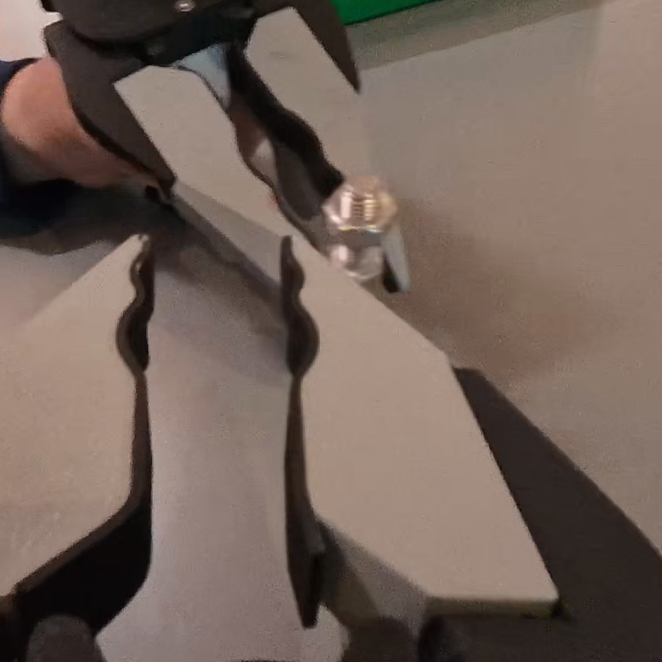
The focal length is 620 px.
pixel 590,452 distance to camera: 22.1 centimeters
range to pixel 344,410: 8.9 centimeters
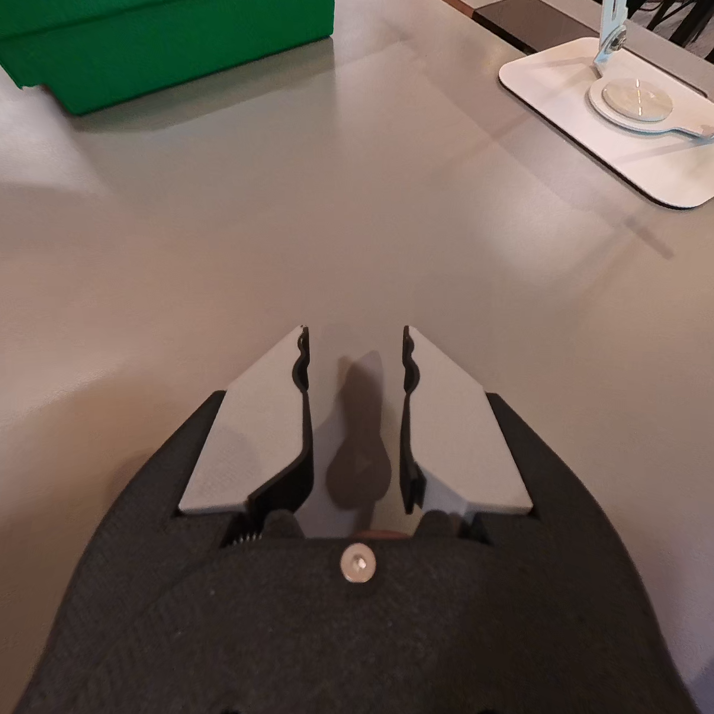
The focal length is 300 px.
pixel 482,435 distance to camera: 7.8 centimeters
range to pixel 27,392: 16.3 centimeters
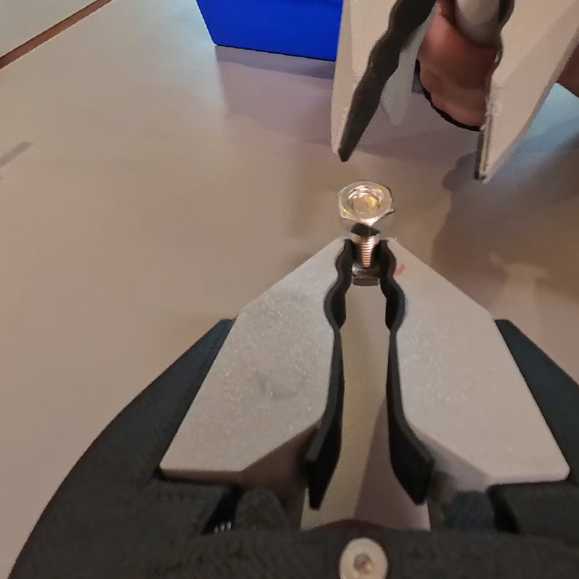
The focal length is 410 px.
pixel 389,400 distance to camera: 7.9 centimeters
range to pixel 490,9: 16.2 centimeters
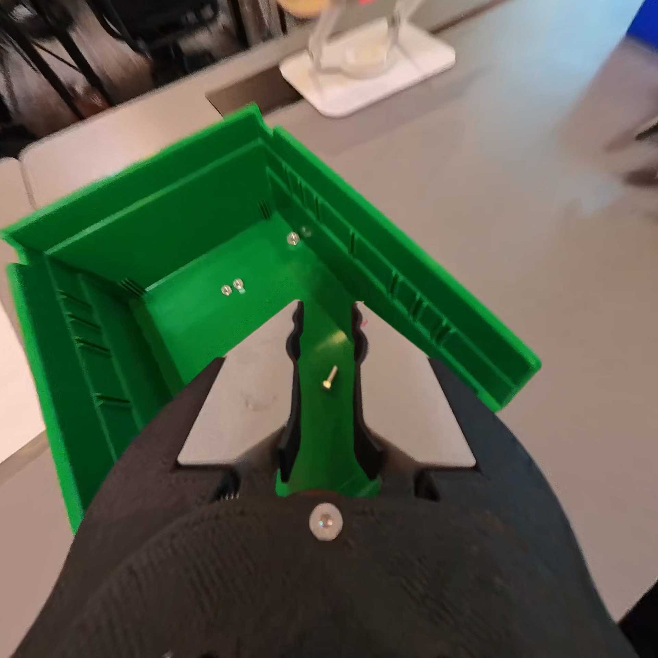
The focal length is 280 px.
pixel 340,463 distance to camera: 21.2 centimeters
range to pixel 92,249: 23.1 centimeters
